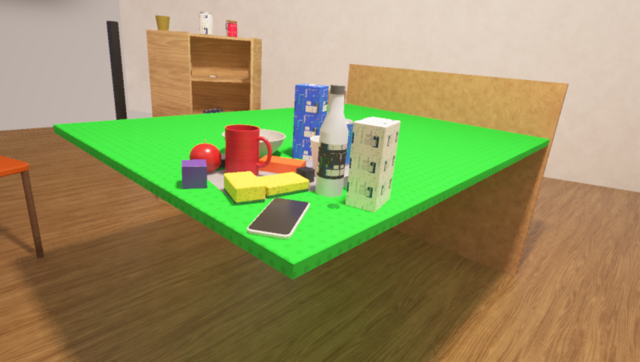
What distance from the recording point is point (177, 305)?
1521 millimetres

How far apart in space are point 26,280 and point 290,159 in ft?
4.705

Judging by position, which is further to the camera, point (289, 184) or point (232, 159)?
point (232, 159)

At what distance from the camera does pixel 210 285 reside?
1666 mm

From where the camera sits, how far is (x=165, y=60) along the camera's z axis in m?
2.155

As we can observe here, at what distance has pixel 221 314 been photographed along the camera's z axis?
1.492 meters

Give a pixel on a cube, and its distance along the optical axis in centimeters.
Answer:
[306,173], 86.4 centimeters

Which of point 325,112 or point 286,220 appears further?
point 325,112

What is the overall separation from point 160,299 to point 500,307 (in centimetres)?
146.6

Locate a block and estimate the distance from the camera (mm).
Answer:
(281, 164), 921 mm

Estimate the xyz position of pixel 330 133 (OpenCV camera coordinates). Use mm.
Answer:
(22, -96, 759)

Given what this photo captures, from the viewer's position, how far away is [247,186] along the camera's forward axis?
722mm

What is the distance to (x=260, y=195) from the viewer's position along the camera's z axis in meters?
0.738

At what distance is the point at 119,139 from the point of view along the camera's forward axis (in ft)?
3.718

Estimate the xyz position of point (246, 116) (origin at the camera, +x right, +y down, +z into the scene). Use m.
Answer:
(-0.331, -0.290, 1.685)

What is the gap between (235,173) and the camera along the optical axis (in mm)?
789

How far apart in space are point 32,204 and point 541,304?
7.721ft

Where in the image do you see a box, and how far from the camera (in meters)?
(371, 163), 0.715 meters

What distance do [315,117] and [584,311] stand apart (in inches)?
61.57

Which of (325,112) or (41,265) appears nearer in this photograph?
(325,112)
